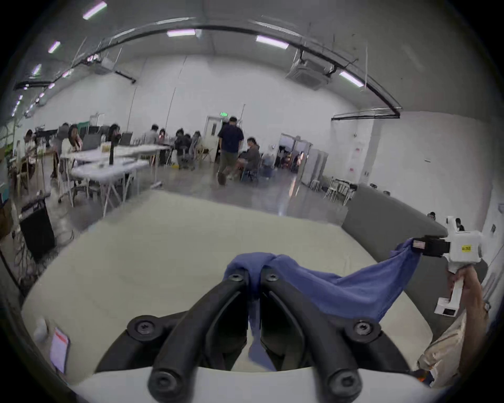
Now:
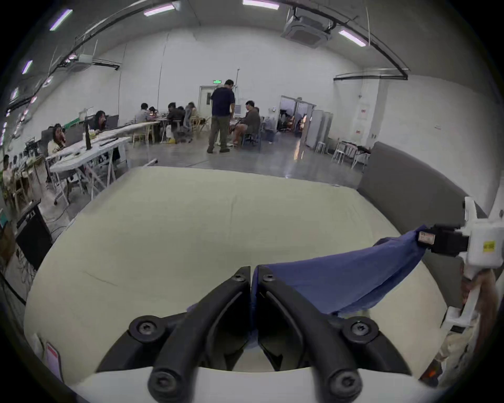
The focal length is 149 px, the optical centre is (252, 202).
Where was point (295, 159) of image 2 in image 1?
[290, 195]
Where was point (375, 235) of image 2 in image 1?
[352, 264]
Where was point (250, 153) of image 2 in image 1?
[248, 187]
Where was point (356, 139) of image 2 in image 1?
[349, 177]
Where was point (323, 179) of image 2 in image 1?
[314, 216]
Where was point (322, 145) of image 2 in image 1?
[316, 183]
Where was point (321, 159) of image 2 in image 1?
[314, 196]
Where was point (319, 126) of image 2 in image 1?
[314, 164]
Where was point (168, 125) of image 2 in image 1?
[174, 150]
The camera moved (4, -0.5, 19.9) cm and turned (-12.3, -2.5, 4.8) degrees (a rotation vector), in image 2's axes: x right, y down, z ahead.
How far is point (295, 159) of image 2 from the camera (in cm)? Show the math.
In image 1: (290, 195)
Lens distortion: small
With the camera's turn undone = (290, 195) rotated by (12.3, 2.5, -4.8) degrees = (296, 158)
Disparity in x = 296 − 295 = 1 px, too small to triangulate
Depth by eye ≈ 412.4 cm
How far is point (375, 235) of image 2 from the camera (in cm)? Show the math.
In image 1: (352, 264)
Lens distortion: too large to triangulate
Depth by eye ≈ 65.6 cm
